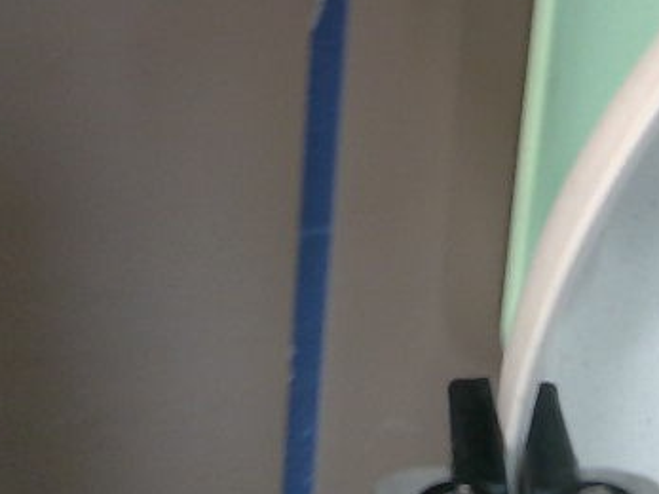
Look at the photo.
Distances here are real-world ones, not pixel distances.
pixel (x=578, y=424) ↔ pixel (x=517, y=63) distance: 12.8cm.
less depth (pixel (x=583, y=179) vs pixel (x=255, y=253)): Pixel (x=583, y=179).
pixel (x=473, y=141) depth estimate: 26.3cm.
camera depth of pixel (x=597, y=200): 12.5cm.
pixel (x=517, y=63) z-depth: 25.8cm.
distance from camera to pixel (x=430, y=333): 28.3cm.
depth reading for pixel (x=578, y=424): 16.6cm.
